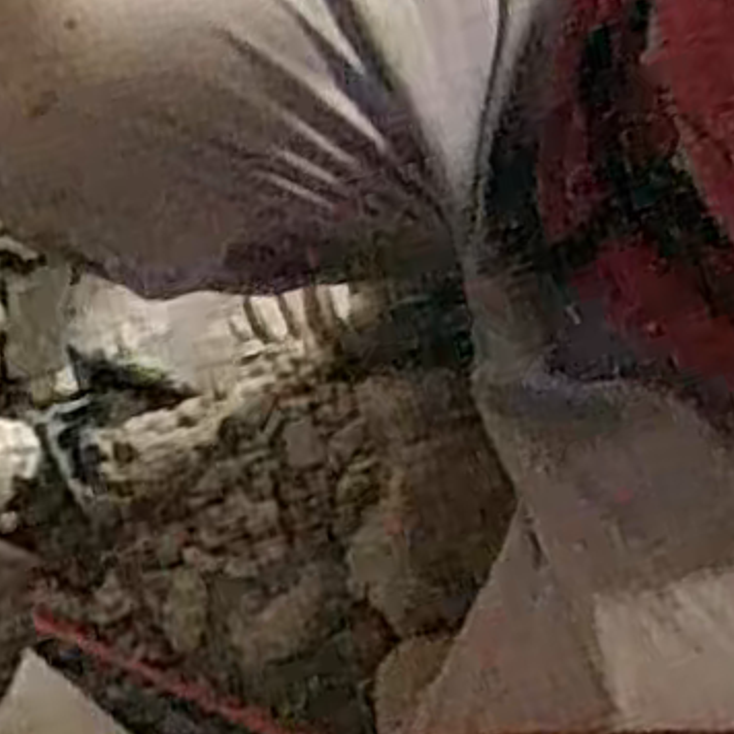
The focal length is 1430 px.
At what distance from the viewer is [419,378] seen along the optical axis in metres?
0.86

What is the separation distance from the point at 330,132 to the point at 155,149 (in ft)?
0.21

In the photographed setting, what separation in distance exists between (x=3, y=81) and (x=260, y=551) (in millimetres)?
418

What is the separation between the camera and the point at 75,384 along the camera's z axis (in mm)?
830

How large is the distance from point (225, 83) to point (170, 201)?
0.05 m

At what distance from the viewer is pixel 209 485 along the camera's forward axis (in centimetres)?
84.8

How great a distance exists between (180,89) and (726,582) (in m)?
0.25

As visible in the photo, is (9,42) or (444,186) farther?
(444,186)

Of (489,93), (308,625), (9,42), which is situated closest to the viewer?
(9,42)

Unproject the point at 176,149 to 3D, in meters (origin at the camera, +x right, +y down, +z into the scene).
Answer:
(-0.068, -0.078, 0.506)

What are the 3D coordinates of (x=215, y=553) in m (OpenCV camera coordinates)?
(-0.089, 0.109, 0.842)

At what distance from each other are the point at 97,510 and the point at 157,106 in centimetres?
38.6

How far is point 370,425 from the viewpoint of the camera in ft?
2.81

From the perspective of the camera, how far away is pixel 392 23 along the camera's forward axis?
0.52 meters

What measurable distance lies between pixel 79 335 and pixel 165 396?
0.06 metres

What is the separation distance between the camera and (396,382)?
86.0 cm

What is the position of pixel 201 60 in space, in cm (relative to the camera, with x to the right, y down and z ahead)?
(-5.9, -10.9, 50.1)

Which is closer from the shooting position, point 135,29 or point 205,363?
point 135,29

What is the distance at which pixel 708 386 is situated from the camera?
51.0 centimetres

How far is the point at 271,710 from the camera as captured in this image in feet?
2.68

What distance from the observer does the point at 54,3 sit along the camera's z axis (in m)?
0.49

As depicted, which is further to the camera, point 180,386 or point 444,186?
point 180,386

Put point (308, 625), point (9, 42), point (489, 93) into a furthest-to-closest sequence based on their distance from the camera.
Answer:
point (308, 625), point (489, 93), point (9, 42)
